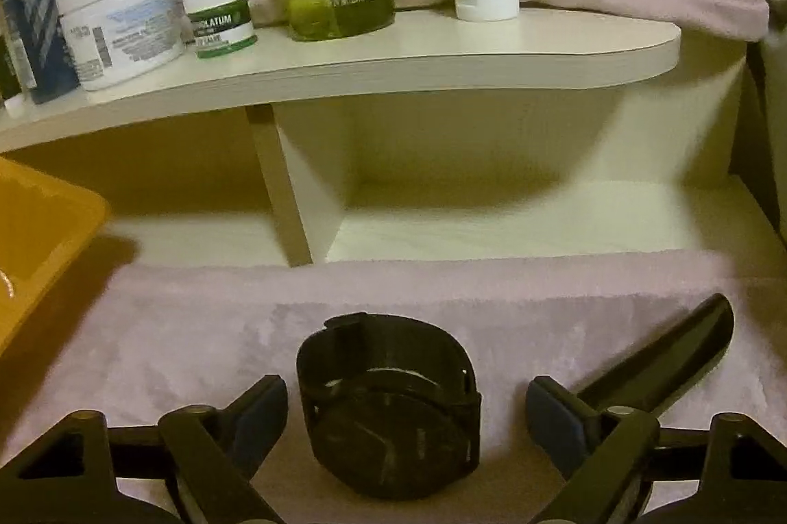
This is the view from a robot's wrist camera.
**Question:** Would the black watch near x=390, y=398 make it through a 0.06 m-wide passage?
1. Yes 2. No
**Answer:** 1

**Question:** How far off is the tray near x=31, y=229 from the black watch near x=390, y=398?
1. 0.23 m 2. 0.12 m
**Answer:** 1

